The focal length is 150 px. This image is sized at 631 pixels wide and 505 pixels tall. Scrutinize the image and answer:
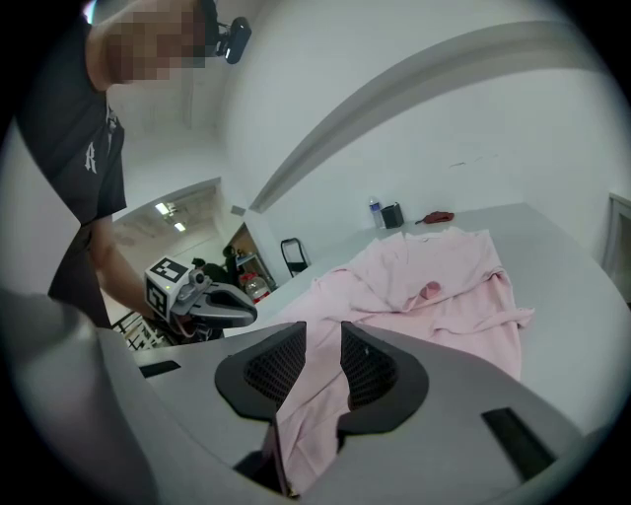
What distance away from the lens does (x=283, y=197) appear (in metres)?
1.543

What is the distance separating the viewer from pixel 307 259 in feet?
5.966

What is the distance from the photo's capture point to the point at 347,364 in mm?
94

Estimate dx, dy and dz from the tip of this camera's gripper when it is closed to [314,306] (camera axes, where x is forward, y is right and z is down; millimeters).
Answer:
(289, -10, 96)

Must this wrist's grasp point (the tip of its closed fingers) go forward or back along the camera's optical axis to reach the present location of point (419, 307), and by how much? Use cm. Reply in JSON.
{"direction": "forward", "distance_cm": 12.9}

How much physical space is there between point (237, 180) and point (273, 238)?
40.63 inches

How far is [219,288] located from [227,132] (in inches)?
94.60

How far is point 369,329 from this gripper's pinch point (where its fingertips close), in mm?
43

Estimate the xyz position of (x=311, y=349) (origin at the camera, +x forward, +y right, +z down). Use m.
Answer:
(0.264, -0.018, 0.193)

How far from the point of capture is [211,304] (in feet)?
0.659

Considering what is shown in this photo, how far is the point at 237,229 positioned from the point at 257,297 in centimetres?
228.3

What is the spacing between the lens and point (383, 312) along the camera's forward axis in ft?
0.899

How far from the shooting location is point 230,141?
1.562 m

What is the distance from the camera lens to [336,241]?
130.0 centimetres

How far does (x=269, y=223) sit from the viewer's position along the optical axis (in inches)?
81.96

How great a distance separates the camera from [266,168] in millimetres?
1256

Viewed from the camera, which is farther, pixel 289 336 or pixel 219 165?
pixel 219 165

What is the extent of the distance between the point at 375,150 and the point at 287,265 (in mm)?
1776

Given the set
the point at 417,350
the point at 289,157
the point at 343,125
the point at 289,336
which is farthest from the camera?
the point at 289,157

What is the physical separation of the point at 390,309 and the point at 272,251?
2150mm

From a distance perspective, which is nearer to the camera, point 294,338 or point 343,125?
point 294,338

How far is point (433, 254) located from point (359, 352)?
0.445 meters

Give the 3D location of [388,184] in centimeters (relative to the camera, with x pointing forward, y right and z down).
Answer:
(77.1, 39.5, -38.7)

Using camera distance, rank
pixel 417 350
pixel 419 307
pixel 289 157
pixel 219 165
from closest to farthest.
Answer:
1. pixel 417 350
2. pixel 419 307
3. pixel 289 157
4. pixel 219 165

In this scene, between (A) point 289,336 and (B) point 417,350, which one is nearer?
(B) point 417,350

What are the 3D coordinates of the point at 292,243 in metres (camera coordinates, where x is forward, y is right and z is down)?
(1.836, -0.348, -0.112)

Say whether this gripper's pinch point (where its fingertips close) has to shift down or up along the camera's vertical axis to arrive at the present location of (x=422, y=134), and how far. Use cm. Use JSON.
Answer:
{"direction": "up", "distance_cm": 61.3}
